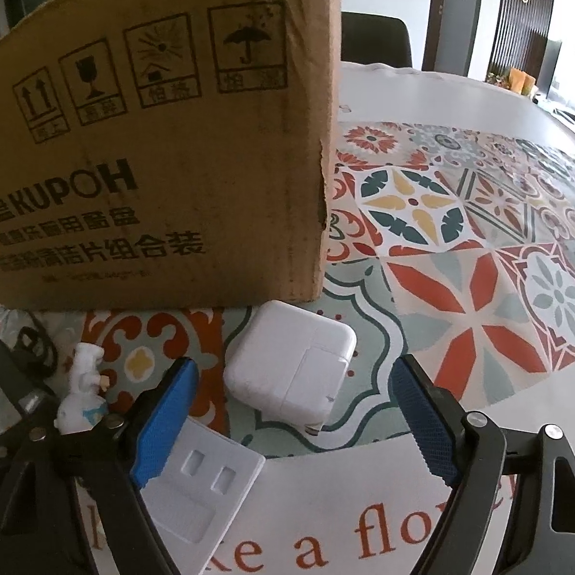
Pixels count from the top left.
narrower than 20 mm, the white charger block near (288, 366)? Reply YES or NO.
NO
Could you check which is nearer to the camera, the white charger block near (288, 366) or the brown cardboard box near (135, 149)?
brown cardboard box
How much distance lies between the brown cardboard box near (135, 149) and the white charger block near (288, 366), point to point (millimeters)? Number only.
90
